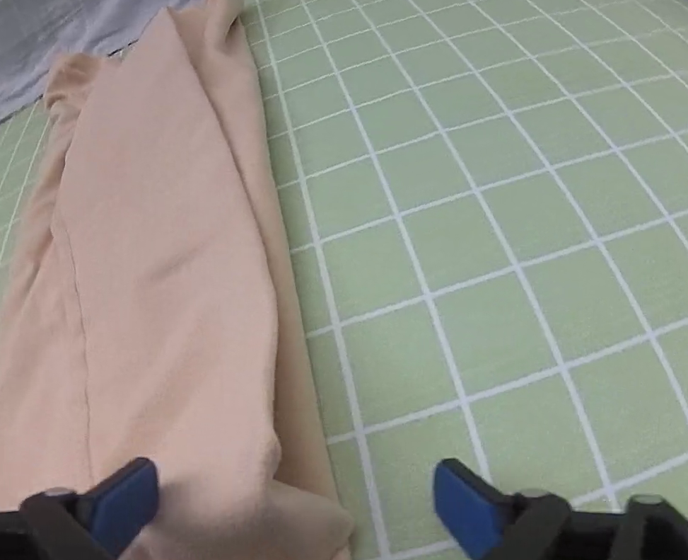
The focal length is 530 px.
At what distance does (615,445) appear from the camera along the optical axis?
16.2 cm

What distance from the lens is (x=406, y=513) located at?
0.17 metres

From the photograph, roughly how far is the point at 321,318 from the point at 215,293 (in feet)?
0.16

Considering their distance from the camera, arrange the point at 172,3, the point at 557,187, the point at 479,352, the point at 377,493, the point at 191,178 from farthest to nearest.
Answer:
1. the point at 172,3
2. the point at 191,178
3. the point at 557,187
4. the point at 479,352
5. the point at 377,493

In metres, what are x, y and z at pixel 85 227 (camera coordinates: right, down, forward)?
(-0.154, -0.034, 0.287)

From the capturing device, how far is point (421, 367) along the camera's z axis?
0.20 m

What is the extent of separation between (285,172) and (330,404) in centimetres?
14.2

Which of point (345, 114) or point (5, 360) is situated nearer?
point (5, 360)

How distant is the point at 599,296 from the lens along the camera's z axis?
19.7cm

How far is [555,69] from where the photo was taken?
286 mm

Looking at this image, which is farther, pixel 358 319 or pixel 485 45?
pixel 485 45

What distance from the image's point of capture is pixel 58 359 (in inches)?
9.41

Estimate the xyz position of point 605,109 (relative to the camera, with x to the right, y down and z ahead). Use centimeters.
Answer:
(14.6, -9.7, 25.7)

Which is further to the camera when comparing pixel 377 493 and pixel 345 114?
pixel 345 114

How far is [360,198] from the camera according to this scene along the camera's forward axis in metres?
0.26

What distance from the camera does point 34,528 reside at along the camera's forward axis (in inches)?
2.65

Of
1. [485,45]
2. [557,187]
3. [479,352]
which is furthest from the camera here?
[485,45]

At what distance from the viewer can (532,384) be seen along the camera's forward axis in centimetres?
18.4

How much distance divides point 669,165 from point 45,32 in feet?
2.02

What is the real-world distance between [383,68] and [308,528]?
0.28 meters

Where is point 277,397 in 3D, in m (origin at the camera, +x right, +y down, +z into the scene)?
(-0.025, 0.044, 0.194)

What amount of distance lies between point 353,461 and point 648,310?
5.22 inches

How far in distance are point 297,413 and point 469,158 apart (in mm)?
155
